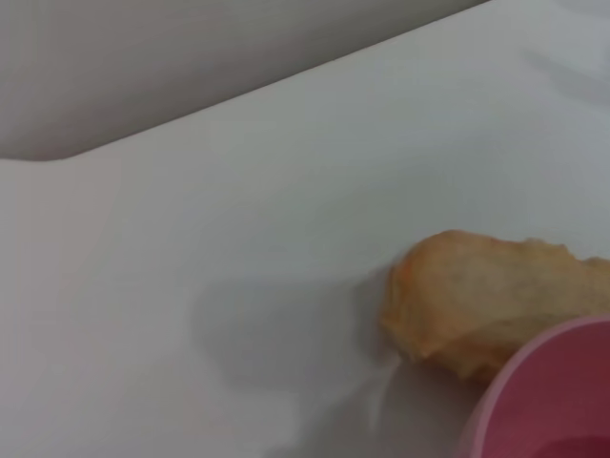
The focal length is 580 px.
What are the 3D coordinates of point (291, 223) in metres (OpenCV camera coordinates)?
(-0.004, -0.004, 0.310)

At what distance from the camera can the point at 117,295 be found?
0.289 meters

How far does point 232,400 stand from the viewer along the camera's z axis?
261 millimetres

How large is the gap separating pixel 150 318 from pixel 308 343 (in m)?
0.078

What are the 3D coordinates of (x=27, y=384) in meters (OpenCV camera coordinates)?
(-0.123, 0.069, 0.266)

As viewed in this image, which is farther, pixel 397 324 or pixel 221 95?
pixel 221 95

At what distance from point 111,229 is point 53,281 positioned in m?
0.039

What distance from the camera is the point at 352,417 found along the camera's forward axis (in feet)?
0.840

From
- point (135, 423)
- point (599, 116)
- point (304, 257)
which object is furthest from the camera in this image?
point (599, 116)

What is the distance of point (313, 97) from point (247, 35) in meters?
0.054

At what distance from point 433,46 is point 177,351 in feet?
0.838

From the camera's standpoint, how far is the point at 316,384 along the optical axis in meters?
0.264

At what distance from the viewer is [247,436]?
0.253 metres

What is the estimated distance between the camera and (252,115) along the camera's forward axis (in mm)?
352

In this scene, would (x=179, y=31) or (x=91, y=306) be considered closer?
(x=91, y=306)

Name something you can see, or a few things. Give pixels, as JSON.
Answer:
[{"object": "beige bread-like toy", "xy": [486, 297]}]

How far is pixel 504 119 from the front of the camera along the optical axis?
34.8 cm

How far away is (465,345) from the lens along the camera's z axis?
0.244 meters
